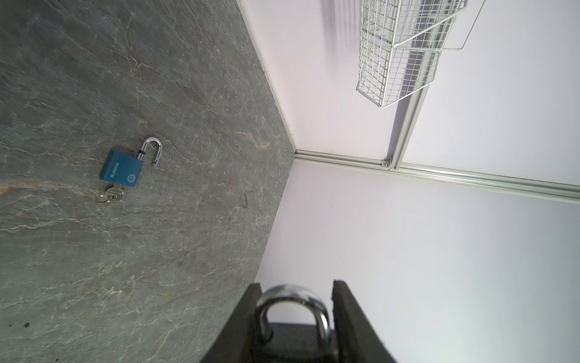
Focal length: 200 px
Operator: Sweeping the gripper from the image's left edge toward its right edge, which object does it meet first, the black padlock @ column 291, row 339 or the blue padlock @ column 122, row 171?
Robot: the blue padlock
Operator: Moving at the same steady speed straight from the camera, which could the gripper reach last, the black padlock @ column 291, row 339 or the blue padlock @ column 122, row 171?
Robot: the blue padlock
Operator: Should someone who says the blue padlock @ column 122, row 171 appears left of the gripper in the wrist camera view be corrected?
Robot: no
